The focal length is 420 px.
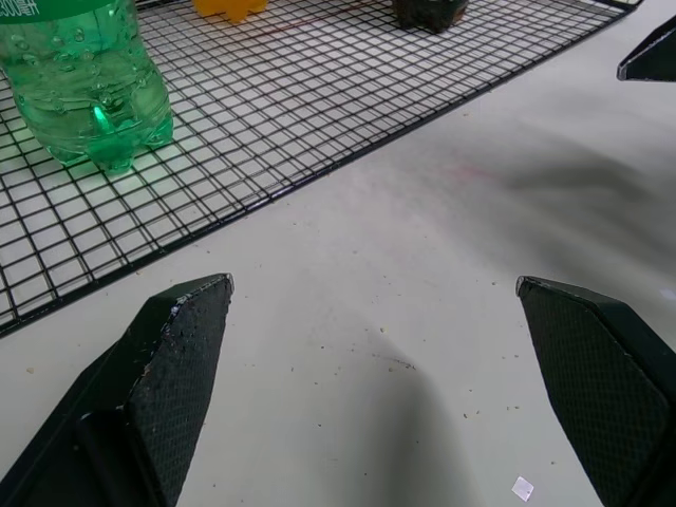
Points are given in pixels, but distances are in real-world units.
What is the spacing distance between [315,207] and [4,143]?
6.95 inches

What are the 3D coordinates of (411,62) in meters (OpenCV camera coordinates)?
(0.050, -0.130, 0.280)

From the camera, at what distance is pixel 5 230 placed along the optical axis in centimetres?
17.6

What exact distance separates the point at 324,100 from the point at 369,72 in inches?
1.84

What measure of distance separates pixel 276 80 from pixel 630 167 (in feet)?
0.67

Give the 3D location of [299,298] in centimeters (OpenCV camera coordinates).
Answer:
(-1.4, 1.6, 15.2)

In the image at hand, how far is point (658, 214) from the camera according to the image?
180 mm

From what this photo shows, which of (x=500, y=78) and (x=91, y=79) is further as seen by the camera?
(x=500, y=78)

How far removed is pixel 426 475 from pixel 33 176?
217 mm

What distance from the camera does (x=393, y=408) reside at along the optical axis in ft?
0.41

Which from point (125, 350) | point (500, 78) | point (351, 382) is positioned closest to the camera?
point (125, 350)

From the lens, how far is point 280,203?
0.19 m

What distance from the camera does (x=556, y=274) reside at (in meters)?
0.16

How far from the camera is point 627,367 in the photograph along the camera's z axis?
6.3 cm

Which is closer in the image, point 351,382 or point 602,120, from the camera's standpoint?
point 351,382

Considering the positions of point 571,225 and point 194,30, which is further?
point 194,30

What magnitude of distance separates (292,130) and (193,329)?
0.17 m

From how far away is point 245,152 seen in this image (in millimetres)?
214

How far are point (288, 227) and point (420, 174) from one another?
0.07 metres

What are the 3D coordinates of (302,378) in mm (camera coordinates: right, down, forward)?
(-11, 39, 130)

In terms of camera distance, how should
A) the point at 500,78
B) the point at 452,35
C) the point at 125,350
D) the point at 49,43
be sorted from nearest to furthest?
the point at 125,350
the point at 49,43
the point at 500,78
the point at 452,35

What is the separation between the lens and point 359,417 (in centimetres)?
12.2

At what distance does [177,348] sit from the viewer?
0.237ft
